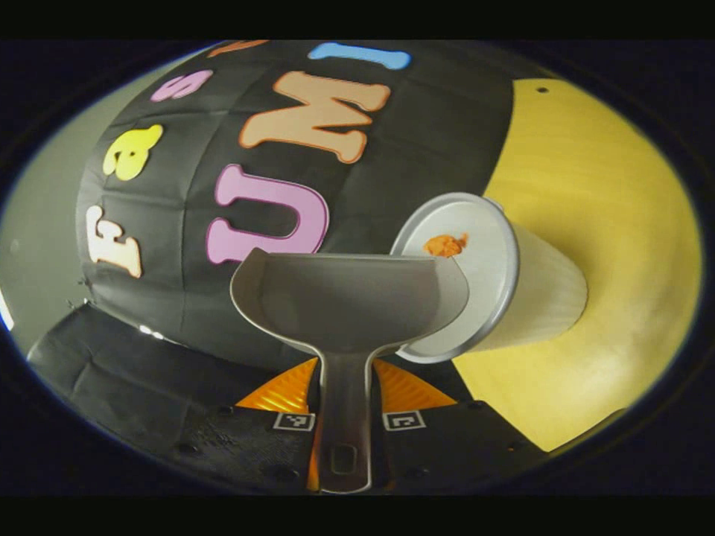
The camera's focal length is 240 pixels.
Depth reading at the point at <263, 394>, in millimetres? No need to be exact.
82 mm
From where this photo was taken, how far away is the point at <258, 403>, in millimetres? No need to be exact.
76 mm
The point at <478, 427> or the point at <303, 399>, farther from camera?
the point at <303, 399>
